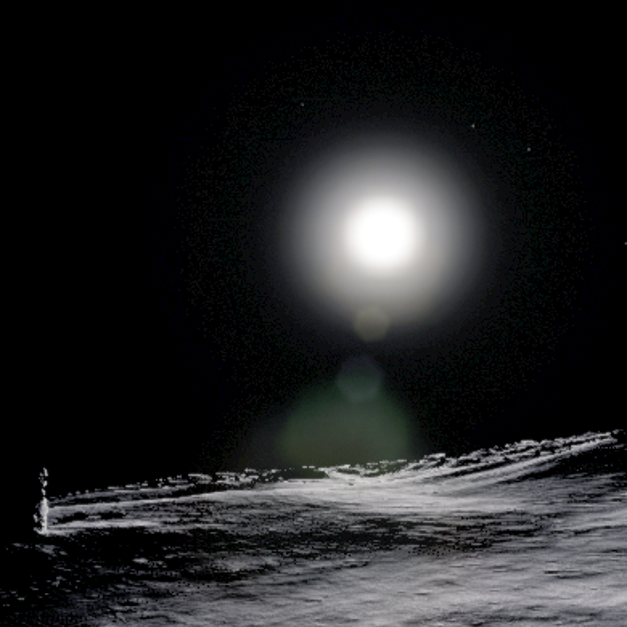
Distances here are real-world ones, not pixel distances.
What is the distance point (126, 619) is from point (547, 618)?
10.7 m

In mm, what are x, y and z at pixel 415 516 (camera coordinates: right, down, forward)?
(4587, 9234, 21675)

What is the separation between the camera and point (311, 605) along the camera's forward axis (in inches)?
495

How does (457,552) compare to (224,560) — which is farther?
(224,560)

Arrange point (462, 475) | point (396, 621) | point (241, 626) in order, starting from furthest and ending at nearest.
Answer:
1. point (462, 475)
2. point (241, 626)
3. point (396, 621)

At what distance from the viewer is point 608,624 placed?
27.9 ft

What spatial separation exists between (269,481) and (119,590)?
38.2m

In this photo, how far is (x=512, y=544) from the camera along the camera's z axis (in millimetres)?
15944

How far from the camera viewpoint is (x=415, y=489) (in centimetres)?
3482

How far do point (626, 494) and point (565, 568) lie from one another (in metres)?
12.8

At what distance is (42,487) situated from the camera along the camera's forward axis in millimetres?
23679

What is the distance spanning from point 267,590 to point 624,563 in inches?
384

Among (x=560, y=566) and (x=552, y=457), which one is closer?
(x=560, y=566)

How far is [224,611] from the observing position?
13094 mm

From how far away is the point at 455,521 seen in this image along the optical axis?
66.1 ft

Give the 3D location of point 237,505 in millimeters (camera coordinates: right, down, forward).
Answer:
(-3988, 10802, 27790)

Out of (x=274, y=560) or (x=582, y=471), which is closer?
(x=274, y=560)

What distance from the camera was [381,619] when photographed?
1074cm

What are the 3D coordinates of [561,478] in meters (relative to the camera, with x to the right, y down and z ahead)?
(15.15, 10.33, 29.04)

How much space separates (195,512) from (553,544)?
18.5 meters

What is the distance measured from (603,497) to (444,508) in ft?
24.4

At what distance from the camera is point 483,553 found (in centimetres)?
1523

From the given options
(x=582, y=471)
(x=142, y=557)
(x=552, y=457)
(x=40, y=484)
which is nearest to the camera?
(x=142, y=557)
